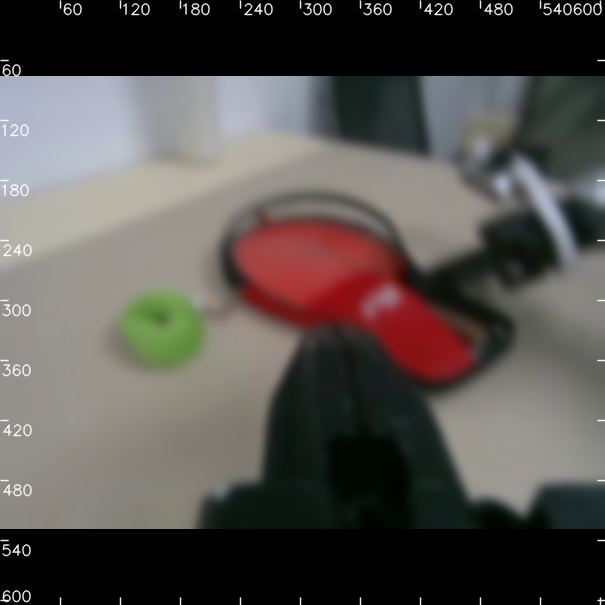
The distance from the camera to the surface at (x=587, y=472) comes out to twenty centimetres.
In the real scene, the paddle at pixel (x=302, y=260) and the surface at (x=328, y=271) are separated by three centimetres, point to point.
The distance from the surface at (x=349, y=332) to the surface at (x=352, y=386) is two centimetres.
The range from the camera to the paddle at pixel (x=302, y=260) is thirty-seven centimetres.
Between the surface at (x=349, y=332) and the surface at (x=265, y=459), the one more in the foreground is the surface at (x=265, y=459).
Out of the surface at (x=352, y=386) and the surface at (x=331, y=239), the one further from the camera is the surface at (x=331, y=239).
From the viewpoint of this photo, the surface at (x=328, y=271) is thirty-five centimetres away.
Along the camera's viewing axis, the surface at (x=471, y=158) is twenty-eight centimetres out.
